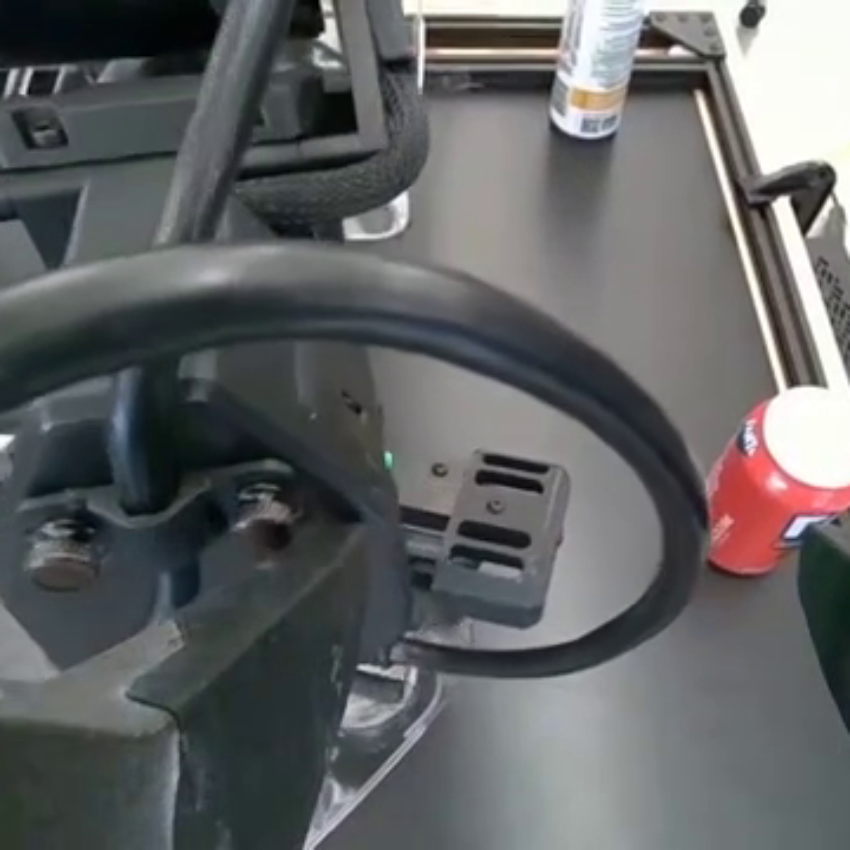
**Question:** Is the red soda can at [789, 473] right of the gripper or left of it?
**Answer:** Right.

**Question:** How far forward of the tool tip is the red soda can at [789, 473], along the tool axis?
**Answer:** 23.1 centimeters.

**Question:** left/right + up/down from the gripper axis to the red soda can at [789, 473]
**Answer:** Right: 12.1 centimeters / down: 9.0 centimeters.

